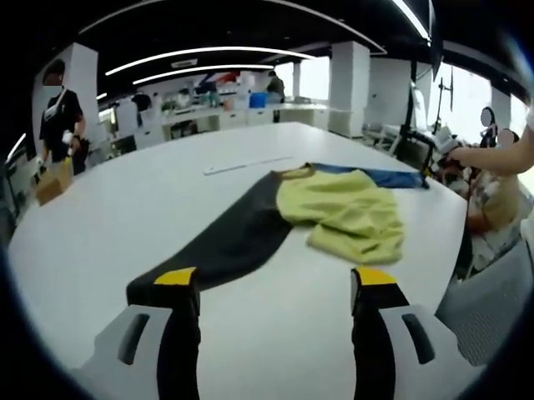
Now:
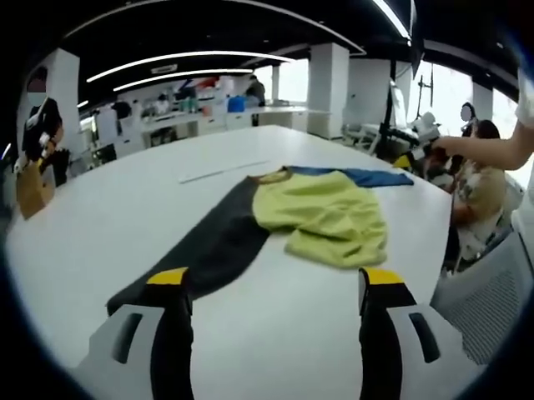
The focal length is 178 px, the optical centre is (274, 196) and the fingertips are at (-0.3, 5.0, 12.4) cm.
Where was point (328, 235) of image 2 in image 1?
[348, 231]
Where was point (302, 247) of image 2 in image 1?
[323, 242]
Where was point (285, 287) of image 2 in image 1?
[305, 279]
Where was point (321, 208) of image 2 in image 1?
[342, 205]
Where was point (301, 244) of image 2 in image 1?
[322, 238]
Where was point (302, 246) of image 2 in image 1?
[323, 240]
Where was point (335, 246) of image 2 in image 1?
[354, 242]
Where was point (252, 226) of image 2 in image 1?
[276, 218]
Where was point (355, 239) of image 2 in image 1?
[373, 237]
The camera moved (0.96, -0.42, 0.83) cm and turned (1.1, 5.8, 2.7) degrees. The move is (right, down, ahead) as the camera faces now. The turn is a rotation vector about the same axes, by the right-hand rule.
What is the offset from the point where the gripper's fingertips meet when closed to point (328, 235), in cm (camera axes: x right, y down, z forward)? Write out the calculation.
Same point in image 1: (348, 231)
Lens distortion: small
Corrected for the turn = (348, 231) rotated by (-1.1, -5.8, -2.7) degrees = (329, 230)
Shift in y = 230 − 235 = -5 px, too small to triangulate
Depth by eye ≈ 26.3 cm
Right of the camera ≈ 8.4 cm
Down from the camera ≈ 6.1 cm
From the fingertips = (right, down, depth) − fingertips = (8.4, 6.1, 26.3) − (-0.3, 5.0, 12.4) = (8.7, 1.1, 13.9) cm
Between the fingers? no
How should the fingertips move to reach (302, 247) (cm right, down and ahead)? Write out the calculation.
Same point in image 1: (323, 242)
Lens distortion: small
Corrected for the turn = (323, 242) rotated by (-1.1, -5.8, -2.7) degrees = (306, 243)
Shift in x = 306 − 302 = 4 px, too small to triangulate
Depth by eye ≈ 25.2 cm
Right of the camera ≈ 4.1 cm
Down from the camera ≈ 7.6 cm
From the fingertips = (right, down, depth) − fingertips = (4.1, 7.6, 25.2) − (-0.3, 5.0, 12.4) = (4.4, 2.6, 12.8) cm
Between the fingers? no
